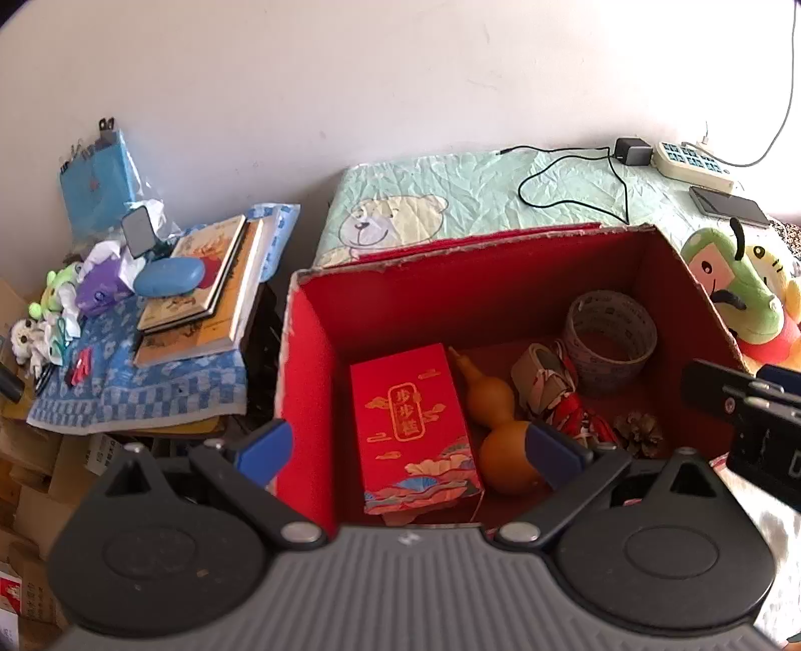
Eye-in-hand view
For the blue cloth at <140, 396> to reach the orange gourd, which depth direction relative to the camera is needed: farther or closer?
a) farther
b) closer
b
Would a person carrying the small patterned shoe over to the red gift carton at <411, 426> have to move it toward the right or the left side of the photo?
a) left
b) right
a
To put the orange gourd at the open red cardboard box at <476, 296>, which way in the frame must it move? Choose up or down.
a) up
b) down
a
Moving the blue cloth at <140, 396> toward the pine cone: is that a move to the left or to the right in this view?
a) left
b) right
b
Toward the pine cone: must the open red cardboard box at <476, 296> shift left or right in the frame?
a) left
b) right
b
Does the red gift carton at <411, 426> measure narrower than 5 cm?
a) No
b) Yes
a
